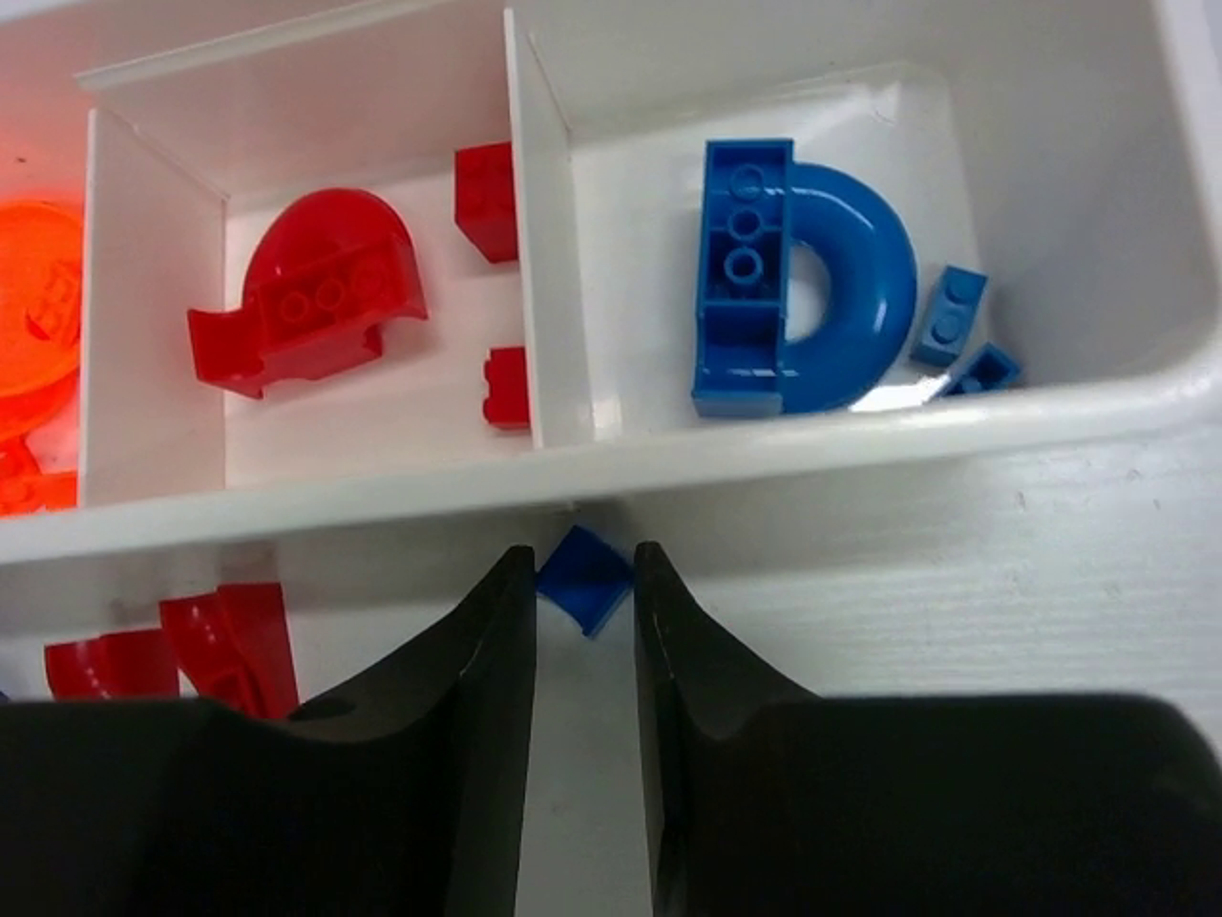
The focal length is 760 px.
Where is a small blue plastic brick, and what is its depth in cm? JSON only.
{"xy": [583, 577], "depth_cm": 15.0}
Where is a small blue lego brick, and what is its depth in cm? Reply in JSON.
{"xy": [990, 371], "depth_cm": 13.5}
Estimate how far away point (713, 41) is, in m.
0.14
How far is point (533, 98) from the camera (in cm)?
13.6
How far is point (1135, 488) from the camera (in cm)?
13.7
